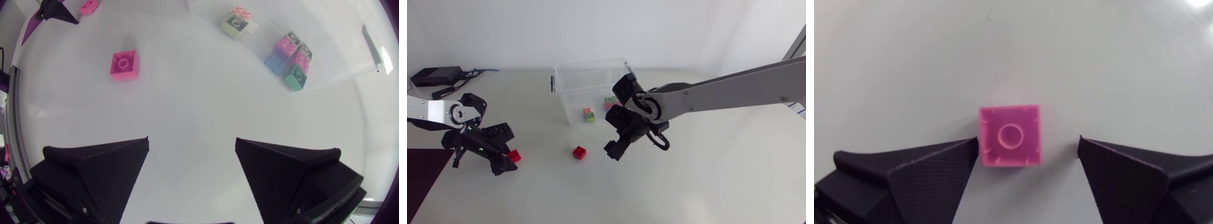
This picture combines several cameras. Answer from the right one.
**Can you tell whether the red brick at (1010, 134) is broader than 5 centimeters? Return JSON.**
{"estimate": false}

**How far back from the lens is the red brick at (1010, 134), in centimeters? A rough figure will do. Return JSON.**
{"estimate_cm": 10}

